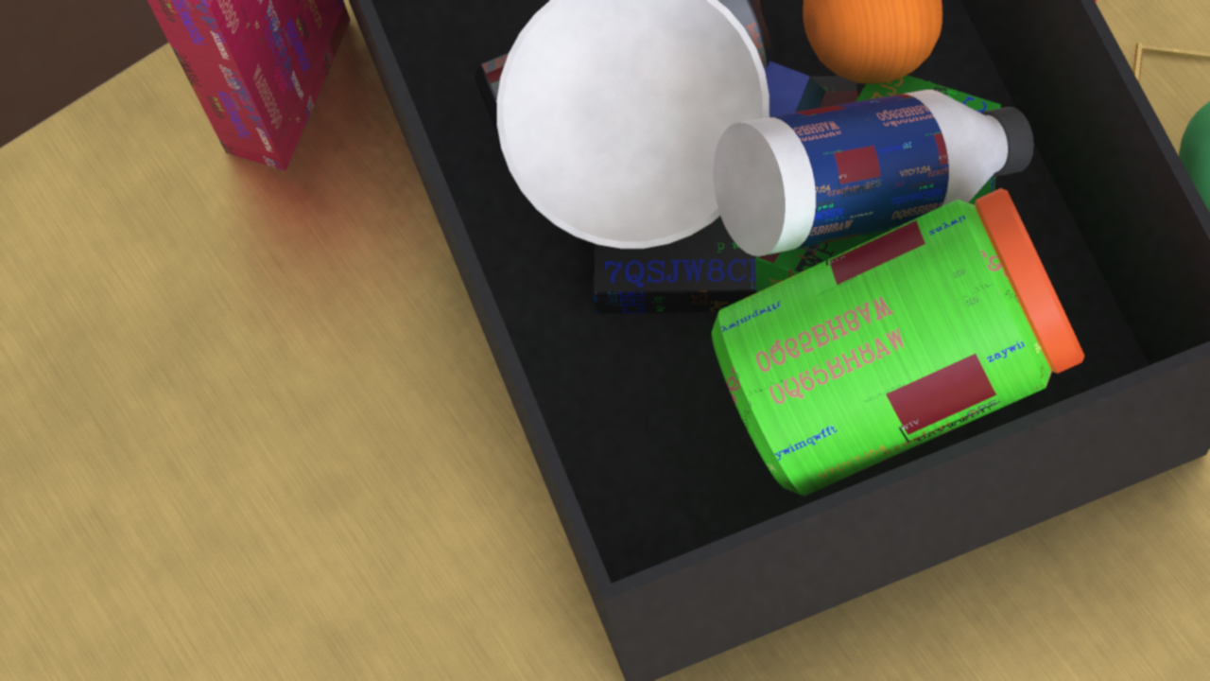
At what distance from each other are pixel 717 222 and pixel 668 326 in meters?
0.058

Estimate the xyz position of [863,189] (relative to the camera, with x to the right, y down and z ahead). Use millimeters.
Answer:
(110, -64, 1024)

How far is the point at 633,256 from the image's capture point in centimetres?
118.3

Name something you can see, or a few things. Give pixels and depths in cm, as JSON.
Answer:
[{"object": "bowl", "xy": [626, 113], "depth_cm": 110.6}]

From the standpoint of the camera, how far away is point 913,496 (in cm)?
102.0

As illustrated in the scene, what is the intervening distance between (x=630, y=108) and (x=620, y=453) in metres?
0.178

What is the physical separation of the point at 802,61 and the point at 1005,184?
0.406 ft

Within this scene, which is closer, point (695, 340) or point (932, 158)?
point (932, 158)

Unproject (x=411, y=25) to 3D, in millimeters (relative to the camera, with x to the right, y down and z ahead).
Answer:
(-102, -166, 1270)

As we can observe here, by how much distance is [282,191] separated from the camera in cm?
124.4

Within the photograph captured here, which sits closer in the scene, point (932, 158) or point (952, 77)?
point (932, 158)

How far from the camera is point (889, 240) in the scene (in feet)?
3.283

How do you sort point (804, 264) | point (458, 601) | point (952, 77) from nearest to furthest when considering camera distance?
1. point (804, 264)
2. point (458, 601)
3. point (952, 77)

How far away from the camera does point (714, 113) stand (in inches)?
43.24

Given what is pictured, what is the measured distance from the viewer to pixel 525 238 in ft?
4.010

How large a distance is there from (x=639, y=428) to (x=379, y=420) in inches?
5.11

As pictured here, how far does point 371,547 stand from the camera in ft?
3.851

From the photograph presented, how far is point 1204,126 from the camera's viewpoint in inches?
45.70
